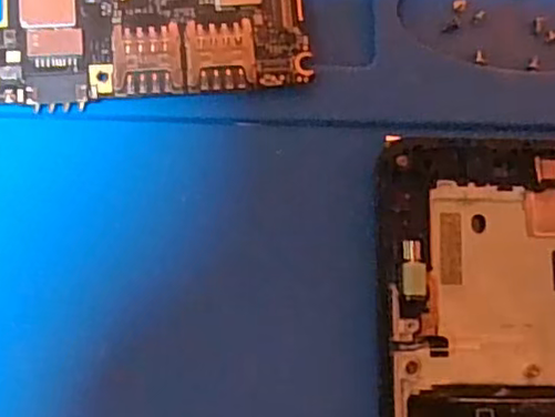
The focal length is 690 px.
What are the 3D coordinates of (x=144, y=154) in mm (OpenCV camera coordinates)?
(-28, -11, 140)

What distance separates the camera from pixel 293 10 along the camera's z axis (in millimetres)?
143

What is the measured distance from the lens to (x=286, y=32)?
0.465ft

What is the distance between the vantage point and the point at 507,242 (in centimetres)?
14.5

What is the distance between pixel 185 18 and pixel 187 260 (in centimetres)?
5.0

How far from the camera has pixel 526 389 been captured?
0.144 m

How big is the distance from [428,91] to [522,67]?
2.2 cm

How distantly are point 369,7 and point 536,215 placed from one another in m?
0.054

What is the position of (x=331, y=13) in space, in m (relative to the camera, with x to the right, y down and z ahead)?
(0.011, -0.042, 0.148)

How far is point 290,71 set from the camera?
14.1 cm

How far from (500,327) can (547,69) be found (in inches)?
2.20

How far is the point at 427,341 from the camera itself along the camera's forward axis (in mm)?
137

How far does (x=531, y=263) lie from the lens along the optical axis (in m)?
0.146

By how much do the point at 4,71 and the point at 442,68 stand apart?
0.298 ft

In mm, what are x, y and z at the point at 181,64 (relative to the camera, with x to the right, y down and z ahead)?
(-19, -29, 136)

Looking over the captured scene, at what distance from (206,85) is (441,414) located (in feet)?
0.257

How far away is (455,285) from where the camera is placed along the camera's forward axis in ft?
0.469

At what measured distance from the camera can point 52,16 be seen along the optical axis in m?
0.133
